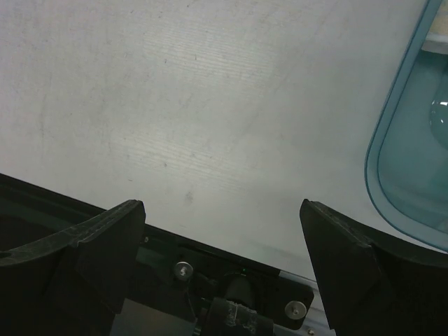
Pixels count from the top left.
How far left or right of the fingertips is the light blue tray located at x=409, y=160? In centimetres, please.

22.3 centimeters right.

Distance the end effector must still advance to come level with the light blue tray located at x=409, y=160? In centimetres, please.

13.0 centimeters.

